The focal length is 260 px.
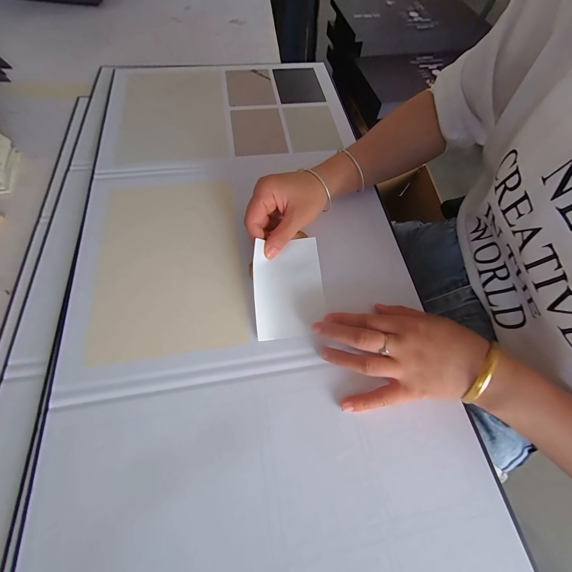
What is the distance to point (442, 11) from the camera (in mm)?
1312

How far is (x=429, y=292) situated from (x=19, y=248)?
53.3cm

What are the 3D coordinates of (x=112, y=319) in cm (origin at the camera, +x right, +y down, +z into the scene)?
(-18.0, 3.5, 27.0)

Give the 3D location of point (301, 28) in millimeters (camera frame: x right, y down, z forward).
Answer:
(75, -1279, 1293)

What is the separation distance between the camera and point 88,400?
0.785ft

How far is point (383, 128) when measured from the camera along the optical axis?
1.099 feet

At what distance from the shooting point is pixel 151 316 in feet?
0.913

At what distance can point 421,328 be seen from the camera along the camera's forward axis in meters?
0.239

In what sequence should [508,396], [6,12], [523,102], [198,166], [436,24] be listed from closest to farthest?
[508,396]
[523,102]
[198,166]
[6,12]
[436,24]

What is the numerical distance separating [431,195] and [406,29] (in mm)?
1322

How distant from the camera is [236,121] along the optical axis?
443 mm

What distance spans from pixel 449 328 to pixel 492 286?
0.097 meters

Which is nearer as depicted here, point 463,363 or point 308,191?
point 463,363

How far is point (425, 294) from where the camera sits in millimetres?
354

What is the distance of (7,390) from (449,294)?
1.574 ft

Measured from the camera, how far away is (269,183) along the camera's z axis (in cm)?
28.3

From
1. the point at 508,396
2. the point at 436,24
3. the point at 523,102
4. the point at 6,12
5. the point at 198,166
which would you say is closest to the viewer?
the point at 508,396

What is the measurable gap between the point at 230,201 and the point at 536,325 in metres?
0.366

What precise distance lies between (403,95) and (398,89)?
0.068 meters

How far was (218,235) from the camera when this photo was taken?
34.0 centimetres

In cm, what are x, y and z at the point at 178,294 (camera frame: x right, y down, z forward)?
(-12.2, 1.0, 29.4)

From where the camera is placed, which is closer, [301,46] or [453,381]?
[453,381]

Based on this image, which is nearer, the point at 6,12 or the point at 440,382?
the point at 440,382
